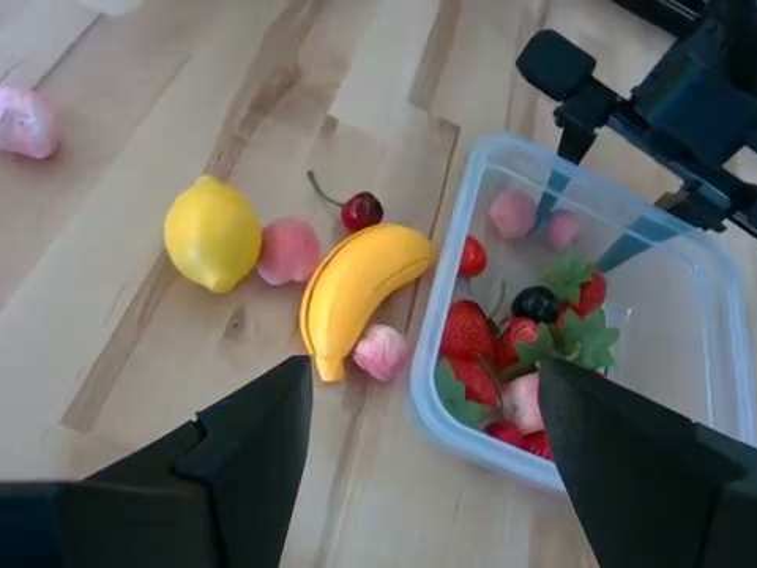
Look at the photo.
Sweeping your gaze from the left side of the picture, which of the yellow lemon or the red fruit at pixel (x=466, y=344) would you notice earlier?
a) the yellow lemon
b) the red fruit
Answer: a)
Held up as a printed transparency and seen from its reverse side, which side of the yellow lemon would the banana be on, right or left?
a) right
b) left
Answer: b)
Working up from the photo's lower edge, would the yellow lemon be met later than the red fruit at pixel (x=466, y=344)?
a) no
b) yes
Answer: b)
If the robot finishes with the red fruit at pixel (x=466, y=344) and moves on to the pink fruit at pixel (x=290, y=245), is its sideways motion in the image to the right or left?
a) right
b) left
Answer: b)
If pixel rows were numbered from the bottom of the photo upward, which of the yellow lemon or the red fruit at pixel (x=466, y=344) would sit on a higher-numbered row?
a) the yellow lemon
b) the red fruit
Answer: a)
